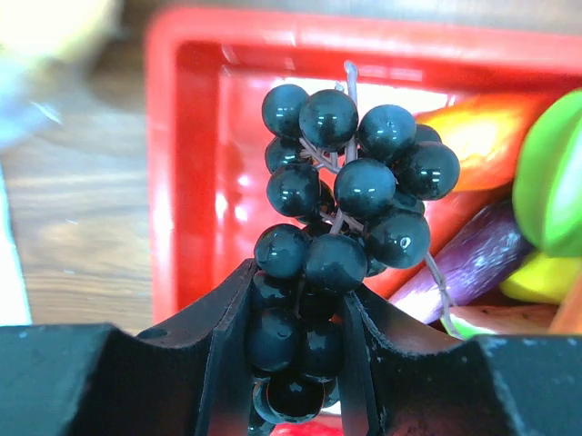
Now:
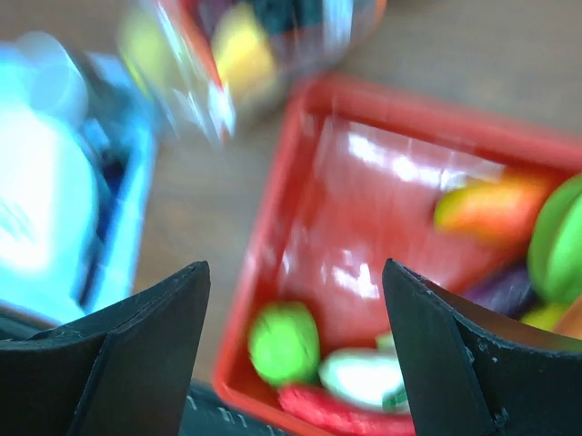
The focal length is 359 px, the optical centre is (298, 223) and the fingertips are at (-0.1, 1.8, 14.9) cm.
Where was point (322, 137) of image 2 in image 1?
[219, 83]
